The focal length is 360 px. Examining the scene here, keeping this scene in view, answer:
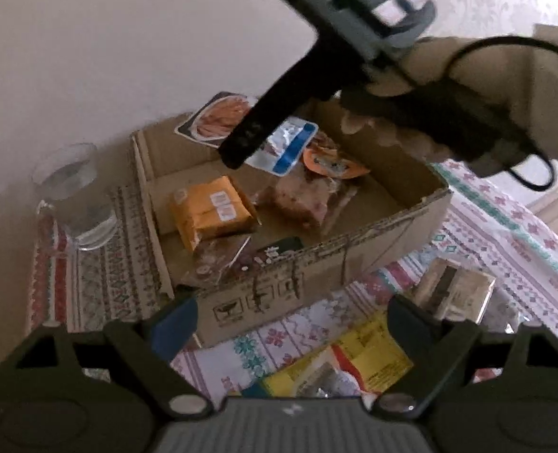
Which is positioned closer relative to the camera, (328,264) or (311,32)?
(328,264)

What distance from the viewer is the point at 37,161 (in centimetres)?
35.6

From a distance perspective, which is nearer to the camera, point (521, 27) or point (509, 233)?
point (509, 233)

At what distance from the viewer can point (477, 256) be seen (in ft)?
1.042

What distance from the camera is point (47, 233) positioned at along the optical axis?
376 millimetres

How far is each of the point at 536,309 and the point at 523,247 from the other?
0.082 m

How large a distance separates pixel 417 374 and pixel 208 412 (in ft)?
0.140

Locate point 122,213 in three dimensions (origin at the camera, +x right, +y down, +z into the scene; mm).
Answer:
(-188, -15, 399)

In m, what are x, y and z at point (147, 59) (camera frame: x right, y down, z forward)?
(-0.149, -0.187, 0.349)

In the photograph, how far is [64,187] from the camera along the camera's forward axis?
31.0cm

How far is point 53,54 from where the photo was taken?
0.964 feet

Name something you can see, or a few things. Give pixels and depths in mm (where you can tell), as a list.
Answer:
- yellow packet [359,360]: 242 mm
- cardboard box [325,251]: 248 mm
- clear-wrapped packet [454,286]

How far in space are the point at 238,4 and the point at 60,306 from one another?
38.1 cm

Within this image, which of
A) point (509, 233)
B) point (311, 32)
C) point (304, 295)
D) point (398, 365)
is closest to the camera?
point (398, 365)

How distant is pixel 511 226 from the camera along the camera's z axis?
1.127ft

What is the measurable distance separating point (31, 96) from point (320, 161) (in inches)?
13.43

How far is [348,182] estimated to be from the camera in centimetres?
38.4

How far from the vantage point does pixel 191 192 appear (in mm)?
335
